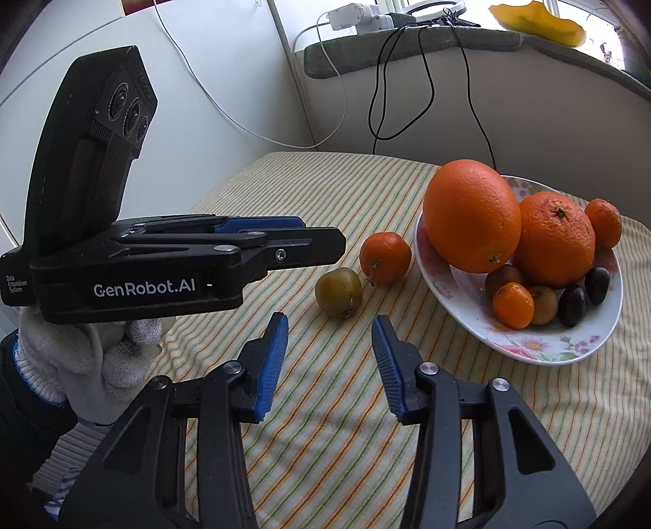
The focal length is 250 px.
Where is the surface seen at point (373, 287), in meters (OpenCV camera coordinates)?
(0.034, 0.023, 0.182)

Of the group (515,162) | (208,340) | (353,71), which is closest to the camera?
(208,340)

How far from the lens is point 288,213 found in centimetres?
28.5

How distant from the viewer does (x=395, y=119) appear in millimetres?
388

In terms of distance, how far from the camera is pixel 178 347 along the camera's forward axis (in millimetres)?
181

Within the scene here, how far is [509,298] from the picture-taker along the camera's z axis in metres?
0.11

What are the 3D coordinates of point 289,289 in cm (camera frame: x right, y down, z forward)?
(-3.1, 2.6, 20.3)

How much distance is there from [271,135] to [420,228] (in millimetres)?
425

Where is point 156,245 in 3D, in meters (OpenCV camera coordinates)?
(-0.054, -0.004, 0.066)

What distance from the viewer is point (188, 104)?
313 mm

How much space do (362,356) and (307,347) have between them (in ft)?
0.12

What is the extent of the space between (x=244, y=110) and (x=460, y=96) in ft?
1.27

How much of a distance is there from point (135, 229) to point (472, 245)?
165 mm

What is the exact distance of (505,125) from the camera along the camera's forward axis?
284 mm

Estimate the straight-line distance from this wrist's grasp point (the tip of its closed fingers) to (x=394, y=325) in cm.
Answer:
5.2

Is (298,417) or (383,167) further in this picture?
(383,167)

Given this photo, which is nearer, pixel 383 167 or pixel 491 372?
pixel 491 372

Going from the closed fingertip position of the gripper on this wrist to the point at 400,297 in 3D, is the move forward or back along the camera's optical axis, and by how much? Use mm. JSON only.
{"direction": "forward", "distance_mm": 42}

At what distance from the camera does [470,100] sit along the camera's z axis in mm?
290

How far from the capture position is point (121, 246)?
0.06 m

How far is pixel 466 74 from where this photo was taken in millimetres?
262

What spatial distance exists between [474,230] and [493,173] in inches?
1.69

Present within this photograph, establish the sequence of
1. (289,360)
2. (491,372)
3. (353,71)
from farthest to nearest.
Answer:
(353,71)
(289,360)
(491,372)

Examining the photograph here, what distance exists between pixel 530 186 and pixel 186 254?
26.1 cm

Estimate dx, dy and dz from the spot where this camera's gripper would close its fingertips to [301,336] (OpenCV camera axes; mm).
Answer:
(-19, 18, 37)

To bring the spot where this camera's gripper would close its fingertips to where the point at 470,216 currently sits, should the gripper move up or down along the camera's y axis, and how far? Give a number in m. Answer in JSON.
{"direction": "up", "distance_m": 0.058}

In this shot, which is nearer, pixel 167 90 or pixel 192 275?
pixel 192 275
